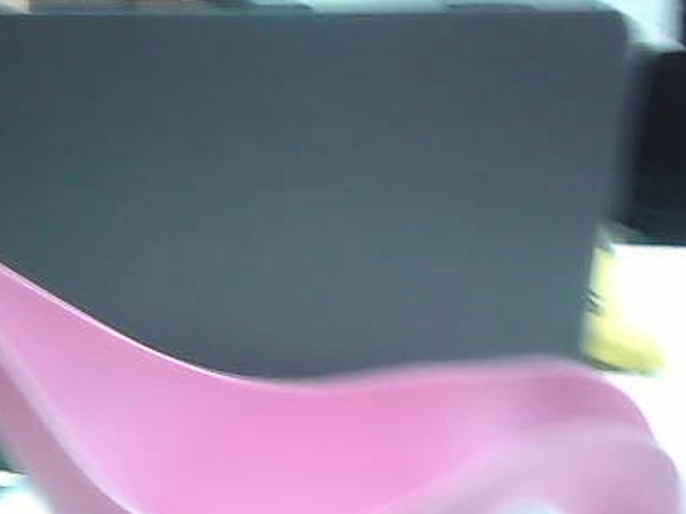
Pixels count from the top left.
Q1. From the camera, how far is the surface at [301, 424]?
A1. I'd estimate 33.6 cm.

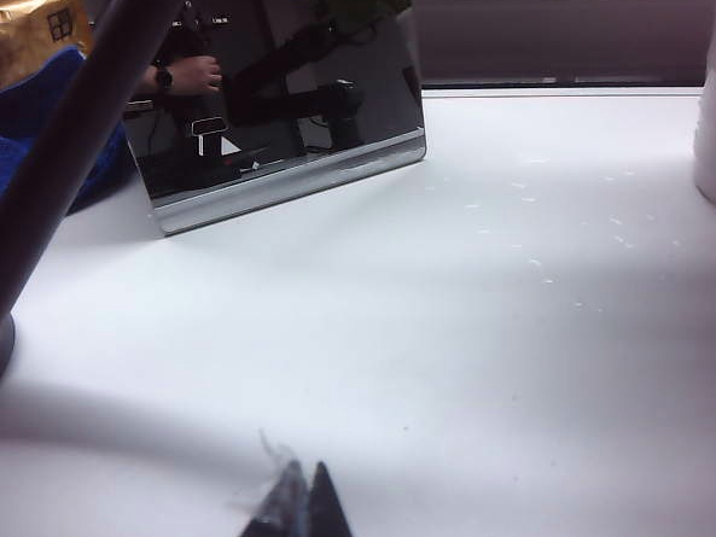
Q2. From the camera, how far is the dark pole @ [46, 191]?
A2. I'd estimate 21.2 cm.

